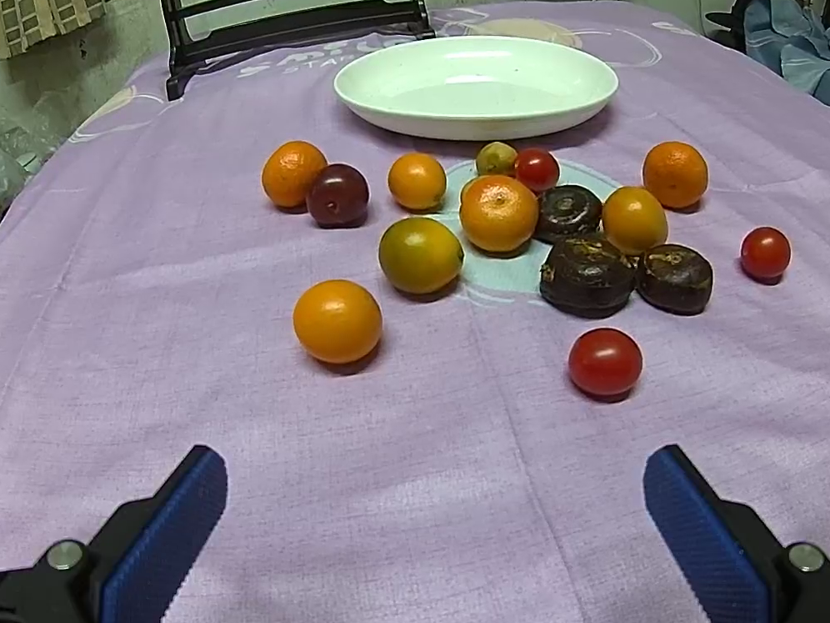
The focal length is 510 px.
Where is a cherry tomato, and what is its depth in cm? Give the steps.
Position in the image: (606, 357)
Endpoints: (594, 396), (616, 329)
Span in pixels = sqrt((616 - 594)^2 + (396 - 329)^2) = 71 px
Real span: about 2.9 cm
Distance = focal length * real span / span in pixels = 510 * 2.9 / 71 = 20.8 cm
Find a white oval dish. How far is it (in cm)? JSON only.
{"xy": [448, 86], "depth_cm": 47.2}
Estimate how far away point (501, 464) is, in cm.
18.4
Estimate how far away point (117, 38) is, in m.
1.034
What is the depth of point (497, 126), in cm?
34.7
